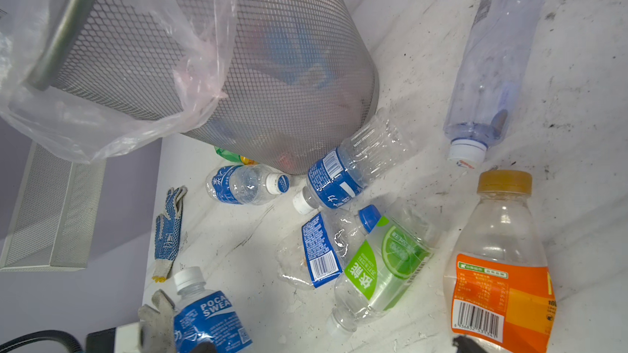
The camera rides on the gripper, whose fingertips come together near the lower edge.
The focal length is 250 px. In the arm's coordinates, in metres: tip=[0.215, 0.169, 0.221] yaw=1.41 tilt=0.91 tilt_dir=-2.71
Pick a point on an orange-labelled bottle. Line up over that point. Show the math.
Orange-labelled bottle: at (501, 279)
Going straight down, the gripper lands at: (446, 303)
Error right in the picture ≈ 0.053 m
Error up in the picture ≈ 0.023 m
Picture right, in the arm's axes = (cos(yaw), sin(yaw)) = (cos(1.41), sin(1.41)) = (0.160, 0.987)
Picture up, in the arm's axes = (-sin(yaw), cos(yaw)) = (-0.987, 0.160)
Move = error right × picture right + error up × picture up = 0.053 × (0.160, 0.987) + 0.023 × (-0.987, 0.160) = (-0.014, 0.056) m
Target = tip + move = (0.215, 0.169) + (-0.014, 0.056) = (0.201, 0.225) m
Distance to move = √((-0.014)² + 0.056²) = 0.058 m
Lined up already (within 0.02 m)? 0.058 ≥ 0.02, so no
